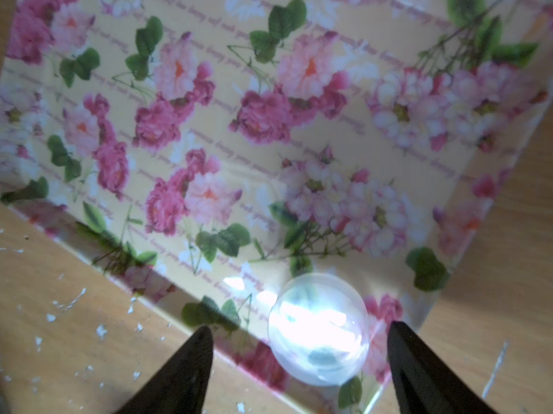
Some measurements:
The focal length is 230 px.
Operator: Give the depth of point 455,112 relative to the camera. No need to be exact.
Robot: 10 cm
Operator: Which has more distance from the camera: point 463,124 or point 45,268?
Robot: point 45,268
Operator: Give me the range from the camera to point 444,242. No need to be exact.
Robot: 11 cm
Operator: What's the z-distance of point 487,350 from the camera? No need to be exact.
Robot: 11 cm
